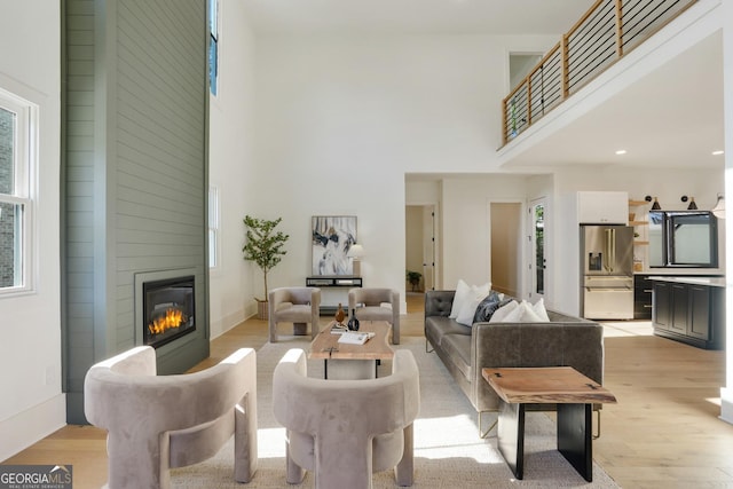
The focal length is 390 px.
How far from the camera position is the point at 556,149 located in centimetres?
602

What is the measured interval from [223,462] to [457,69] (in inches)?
298

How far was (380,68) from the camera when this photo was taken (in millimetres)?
7598

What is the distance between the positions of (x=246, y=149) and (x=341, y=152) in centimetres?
176

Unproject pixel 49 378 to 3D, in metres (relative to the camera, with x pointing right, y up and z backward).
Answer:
(-2.13, -0.90, -2.63)

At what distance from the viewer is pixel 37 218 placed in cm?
254

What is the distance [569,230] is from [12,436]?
24.6 feet

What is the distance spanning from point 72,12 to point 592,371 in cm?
433

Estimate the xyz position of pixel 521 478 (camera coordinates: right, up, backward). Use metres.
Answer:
(0.84, -1.27, -2.12)

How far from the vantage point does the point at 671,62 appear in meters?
3.22

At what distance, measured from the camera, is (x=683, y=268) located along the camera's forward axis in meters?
7.25

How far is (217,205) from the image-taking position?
5.79 metres

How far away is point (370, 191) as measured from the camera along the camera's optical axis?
757cm

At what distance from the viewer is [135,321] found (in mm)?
3102

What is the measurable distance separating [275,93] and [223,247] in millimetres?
3428

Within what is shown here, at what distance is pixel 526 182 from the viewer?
334 inches

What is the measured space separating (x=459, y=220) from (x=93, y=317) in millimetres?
6926

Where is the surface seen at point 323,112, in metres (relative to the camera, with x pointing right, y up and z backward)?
(-0.83, 2.55, -7.57)

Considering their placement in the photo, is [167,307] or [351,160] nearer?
[167,307]

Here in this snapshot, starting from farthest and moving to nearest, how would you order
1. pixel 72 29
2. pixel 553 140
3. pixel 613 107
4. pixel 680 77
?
pixel 553 140 → pixel 613 107 → pixel 680 77 → pixel 72 29

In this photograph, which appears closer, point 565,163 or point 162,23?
point 162,23

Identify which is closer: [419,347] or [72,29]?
[72,29]

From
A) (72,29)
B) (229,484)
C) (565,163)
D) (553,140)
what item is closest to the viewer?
(229,484)
